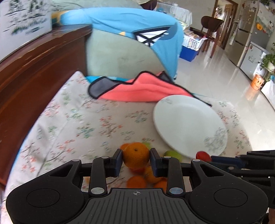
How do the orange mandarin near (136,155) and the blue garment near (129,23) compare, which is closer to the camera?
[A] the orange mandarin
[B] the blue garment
[A]

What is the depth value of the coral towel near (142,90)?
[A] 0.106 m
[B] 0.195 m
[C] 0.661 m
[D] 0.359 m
[D]

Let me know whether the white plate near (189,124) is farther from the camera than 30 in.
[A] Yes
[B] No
[B]

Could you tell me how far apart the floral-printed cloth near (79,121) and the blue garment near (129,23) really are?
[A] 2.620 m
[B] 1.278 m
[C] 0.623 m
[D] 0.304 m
[D]

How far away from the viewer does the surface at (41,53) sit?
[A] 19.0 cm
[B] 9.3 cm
[A]

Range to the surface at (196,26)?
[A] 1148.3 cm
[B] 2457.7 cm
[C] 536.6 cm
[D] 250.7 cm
[D]

